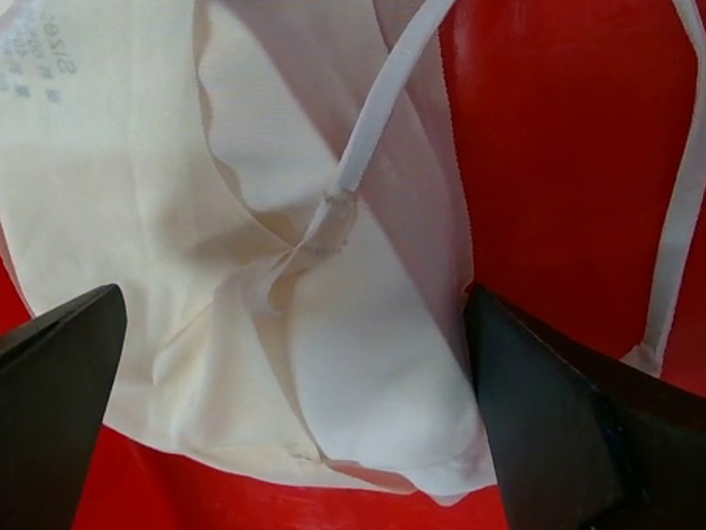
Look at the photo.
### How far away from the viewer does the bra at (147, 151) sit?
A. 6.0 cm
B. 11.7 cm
B

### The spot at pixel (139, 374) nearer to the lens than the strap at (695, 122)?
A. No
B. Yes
A

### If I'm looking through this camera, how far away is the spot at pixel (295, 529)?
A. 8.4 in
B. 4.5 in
A

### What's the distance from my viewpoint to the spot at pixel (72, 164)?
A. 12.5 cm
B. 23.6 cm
A

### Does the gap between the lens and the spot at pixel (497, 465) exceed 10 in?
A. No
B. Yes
A

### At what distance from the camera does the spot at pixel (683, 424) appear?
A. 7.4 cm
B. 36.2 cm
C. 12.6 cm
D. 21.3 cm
A

